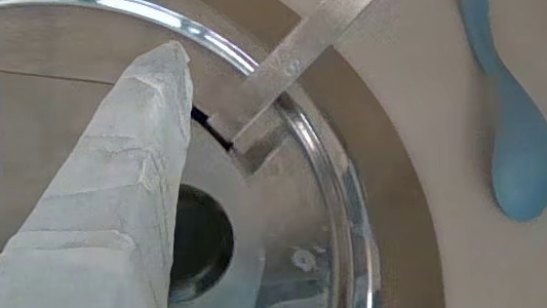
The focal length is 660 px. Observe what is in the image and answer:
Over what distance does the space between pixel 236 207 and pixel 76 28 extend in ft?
0.34

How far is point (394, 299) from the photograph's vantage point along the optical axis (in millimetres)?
297

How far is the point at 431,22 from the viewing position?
37.1cm

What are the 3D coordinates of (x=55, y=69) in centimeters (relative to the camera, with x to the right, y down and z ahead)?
(-9.1, -3.6, 28.5)

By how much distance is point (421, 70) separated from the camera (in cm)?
35.4

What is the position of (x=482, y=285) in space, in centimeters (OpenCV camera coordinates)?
(10.1, 6.3, 31.5)

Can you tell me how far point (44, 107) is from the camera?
0.28 metres

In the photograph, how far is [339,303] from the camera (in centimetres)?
28.9

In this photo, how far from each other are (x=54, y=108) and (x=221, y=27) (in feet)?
0.27

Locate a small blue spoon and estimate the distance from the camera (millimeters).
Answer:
(513,125), 352 millimeters

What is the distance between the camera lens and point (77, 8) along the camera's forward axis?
29.8cm

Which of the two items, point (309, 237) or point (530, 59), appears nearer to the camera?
point (309, 237)

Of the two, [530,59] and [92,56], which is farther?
[530,59]

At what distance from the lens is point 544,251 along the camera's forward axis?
0.33 meters

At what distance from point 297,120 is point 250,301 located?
8.5cm

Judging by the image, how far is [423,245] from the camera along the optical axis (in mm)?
311

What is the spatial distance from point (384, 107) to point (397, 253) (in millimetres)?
76
